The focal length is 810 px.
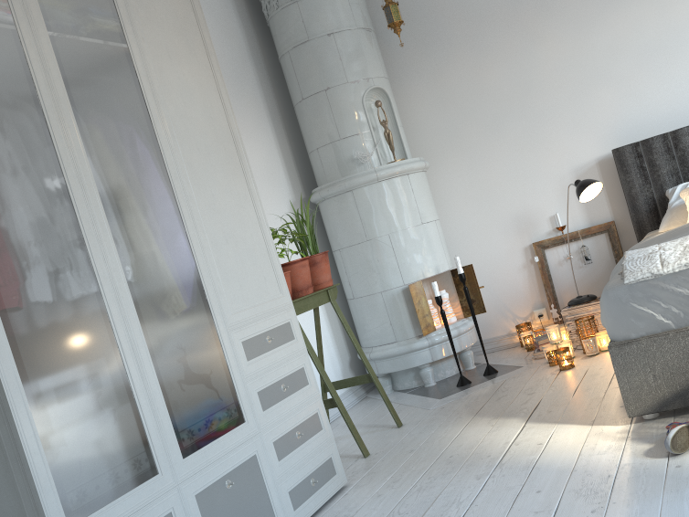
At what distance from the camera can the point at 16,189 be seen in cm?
351

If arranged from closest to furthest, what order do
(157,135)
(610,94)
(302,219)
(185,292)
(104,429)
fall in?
(157,135) < (104,429) < (185,292) < (302,219) < (610,94)

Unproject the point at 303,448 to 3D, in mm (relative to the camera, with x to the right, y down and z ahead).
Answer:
(-154, 727, 3088)

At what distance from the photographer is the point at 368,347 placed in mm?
4968

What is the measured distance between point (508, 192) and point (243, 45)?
6.23 feet

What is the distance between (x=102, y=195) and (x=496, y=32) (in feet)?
8.84

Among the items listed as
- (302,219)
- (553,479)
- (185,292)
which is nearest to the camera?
(553,479)

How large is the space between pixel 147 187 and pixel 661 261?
7.39 ft

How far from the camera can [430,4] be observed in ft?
17.2

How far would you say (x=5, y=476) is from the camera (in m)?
2.06

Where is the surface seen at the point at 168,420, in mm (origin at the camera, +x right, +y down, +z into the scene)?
(-532, 492, 2482)

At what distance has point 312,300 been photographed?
3939 millimetres

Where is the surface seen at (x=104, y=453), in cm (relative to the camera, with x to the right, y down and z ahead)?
(-91, 75, 314)

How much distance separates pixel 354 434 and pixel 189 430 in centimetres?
75

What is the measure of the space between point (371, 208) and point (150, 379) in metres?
2.52

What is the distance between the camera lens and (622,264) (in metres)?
2.94

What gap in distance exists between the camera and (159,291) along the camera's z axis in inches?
137

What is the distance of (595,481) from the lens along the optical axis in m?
2.48

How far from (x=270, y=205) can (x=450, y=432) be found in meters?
1.88

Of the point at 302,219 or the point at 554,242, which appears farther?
the point at 554,242

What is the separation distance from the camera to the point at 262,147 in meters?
4.94

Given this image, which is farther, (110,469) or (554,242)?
(554,242)

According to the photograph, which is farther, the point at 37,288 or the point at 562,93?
the point at 562,93
